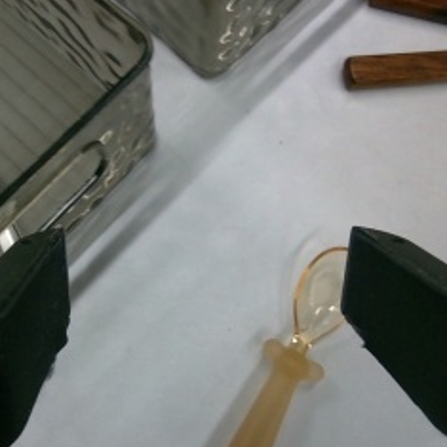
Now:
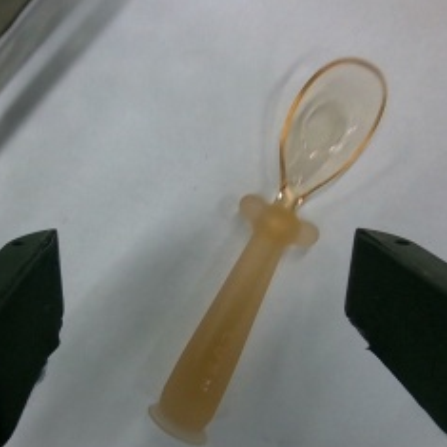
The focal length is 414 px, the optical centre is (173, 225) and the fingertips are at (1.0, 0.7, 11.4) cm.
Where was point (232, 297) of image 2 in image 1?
[259, 416]
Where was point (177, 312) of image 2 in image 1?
[214, 428]
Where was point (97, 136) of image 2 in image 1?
[157, 285]
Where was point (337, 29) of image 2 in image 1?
[335, 217]
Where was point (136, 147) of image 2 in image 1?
[185, 295]
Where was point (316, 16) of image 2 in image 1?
[319, 207]
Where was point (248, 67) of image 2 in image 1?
[270, 241]
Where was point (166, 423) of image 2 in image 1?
out of view
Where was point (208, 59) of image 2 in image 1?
[240, 233]
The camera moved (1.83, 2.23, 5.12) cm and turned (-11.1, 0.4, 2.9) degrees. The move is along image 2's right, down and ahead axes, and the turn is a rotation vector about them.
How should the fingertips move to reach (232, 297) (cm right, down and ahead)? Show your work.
Same point in image 1: (259, 416)
Lens distortion: small, but there's too little parallax to triangulate reliably
Depth ≈ 13.8 cm
Right of the camera = (x - centre x) * depth / focal length = (232 - 173) * 13.8 / 414 = 2.0 cm
Down from the camera = (y - centre y) * depth / focal length = (297 - 225) * 13.8 / 414 = 2.4 cm
Offset = (right, down, depth) - fingertips = (2.0, 2.4, 13.8) - (1.0, 0.7, 11.4) = (1.0, 1.7, 2.4) cm
Between the fingers? no
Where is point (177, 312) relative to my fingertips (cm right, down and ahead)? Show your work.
Same point in image 1: (214, 428)
Lens distortion: small
Without the rotation = (214, 428) rotated by (11.1, -0.4, -2.9) degrees = (216, 334)
Disparity in x = 216 - 177 = 39 px
Pixels from centre = 216 - 173 = 43 px
Depth = (focal length * move right - pixels from centre * move ahead) / disparity = (414 * 1.83 - 43 * 5.12) / 39 = (757.62 - 220.16) / 39 = 537.46 / 39 = 13.8 cm
Right of the camera = (x - centre x) * depth / focal length = (177 - 173) * 13.8 / 414 = 0.1 cm
Down from the camera = (y - centre y) * depth / focal length = (312 - 225) * 13.8 / 414 = 2.9 cm
Offset = (right, down, depth) - fingertips = (0.1, 2.9, 13.8) - (1.0, 0.7, 11.4) = (-0.9, 2.2, 2.4) cm
Between the fingers? no
